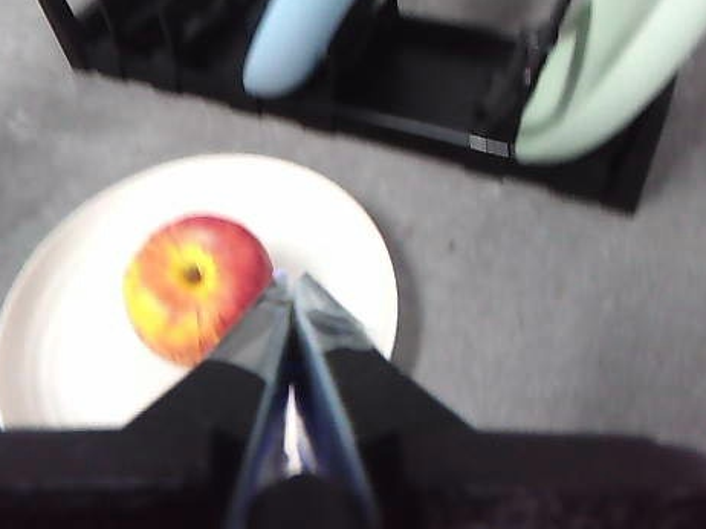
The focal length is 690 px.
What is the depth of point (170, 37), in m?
0.46
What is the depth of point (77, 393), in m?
0.34
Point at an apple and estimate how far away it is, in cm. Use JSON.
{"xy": [200, 271], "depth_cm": 30.6}
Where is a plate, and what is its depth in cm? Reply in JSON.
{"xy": [72, 364], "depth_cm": 34.6}
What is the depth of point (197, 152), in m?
0.45
